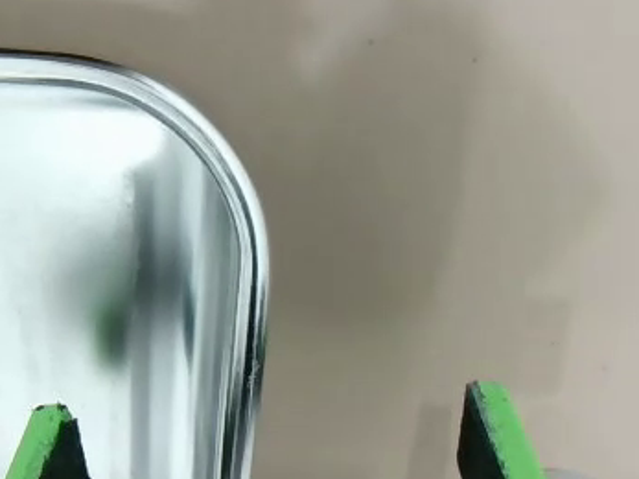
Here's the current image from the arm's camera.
> Please tell me the depth of the spot at (177, 233) as seen from the camera.
A: 14.7 centimetres B: 31.1 centimetres
A: 14.7 centimetres
> What's the depth of the spot at (315, 293) in this frame?
A: 27.7 centimetres B: 15.6 centimetres
B: 15.6 centimetres
> how far apart the spot at (177, 233) and the spot at (315, 293)
A: 2.4 centimetres B: 3.5 centimetres
B: 3.5 centimetres
> Find the real distance, not the image one, between the spot at (146, 385) and the spot at (621, 11).
A: 14.5 centimetres B: 8.4 centimetres
A: 14.5 centimetres
> What's the spatial distance between the spot at (212, 304) and the spot at (415, 308)?
A: 4.8 centimetres B: 2.2 centimetres C: 3.2 centimetres
A: 4.8 centimetres
> Estimate the camera's range to the spot at (415, 308).
A: 15.9 centimetres B: 10.5 centimetres
A: 15.9 centimetres
